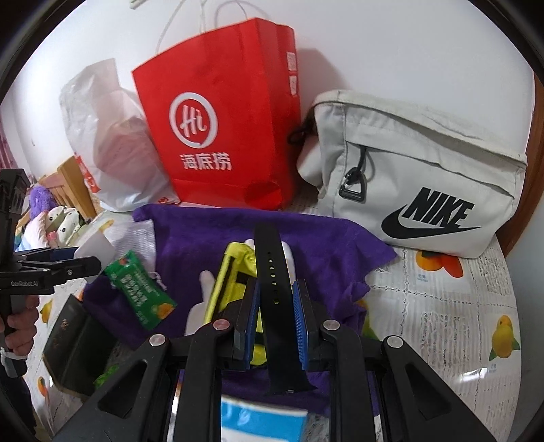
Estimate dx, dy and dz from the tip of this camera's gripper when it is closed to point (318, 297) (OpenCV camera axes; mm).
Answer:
(43, 33, 82)

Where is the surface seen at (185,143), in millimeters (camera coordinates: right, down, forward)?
(-135, -131, 272)

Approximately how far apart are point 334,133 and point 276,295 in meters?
0.19

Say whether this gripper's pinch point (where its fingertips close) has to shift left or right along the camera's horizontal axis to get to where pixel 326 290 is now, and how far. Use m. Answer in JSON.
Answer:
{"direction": "right", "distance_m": 0.051}

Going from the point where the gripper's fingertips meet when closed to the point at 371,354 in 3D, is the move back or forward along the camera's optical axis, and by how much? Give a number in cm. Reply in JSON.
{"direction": "back", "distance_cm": 6.7}

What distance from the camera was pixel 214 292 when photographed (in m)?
0.17

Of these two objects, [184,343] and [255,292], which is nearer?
[184,343]

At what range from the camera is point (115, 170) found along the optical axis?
287 mm

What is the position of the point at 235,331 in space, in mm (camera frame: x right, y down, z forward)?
(-16, 38, 72)

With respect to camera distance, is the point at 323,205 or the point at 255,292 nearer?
the point at 255,292

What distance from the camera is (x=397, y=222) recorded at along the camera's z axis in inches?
8.60

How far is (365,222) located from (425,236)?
8.3 centimetres

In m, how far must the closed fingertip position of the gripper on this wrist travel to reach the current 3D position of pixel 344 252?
0.12

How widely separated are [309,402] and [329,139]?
263 mm

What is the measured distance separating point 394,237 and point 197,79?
31.5 centimetres

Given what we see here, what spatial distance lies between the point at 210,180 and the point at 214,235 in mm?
88

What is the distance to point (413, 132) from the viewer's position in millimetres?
171

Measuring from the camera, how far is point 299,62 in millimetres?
249

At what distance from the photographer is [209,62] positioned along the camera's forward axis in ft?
0.58

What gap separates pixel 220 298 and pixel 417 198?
22.6 cm

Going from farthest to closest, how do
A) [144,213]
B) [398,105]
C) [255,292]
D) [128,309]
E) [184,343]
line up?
[144,213] > [128,309] > [398,105] > [255,292] > [184,343]

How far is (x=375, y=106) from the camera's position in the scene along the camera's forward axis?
17.3 centimetres

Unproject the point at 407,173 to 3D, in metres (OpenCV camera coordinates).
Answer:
(0.141, -0.062, 0.187)

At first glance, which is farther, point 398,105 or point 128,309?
point 128,309

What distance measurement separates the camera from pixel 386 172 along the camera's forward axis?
0.20 metres

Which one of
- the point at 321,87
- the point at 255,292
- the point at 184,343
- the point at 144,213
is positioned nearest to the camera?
the point at 184,343

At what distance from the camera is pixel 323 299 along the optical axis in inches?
8.09
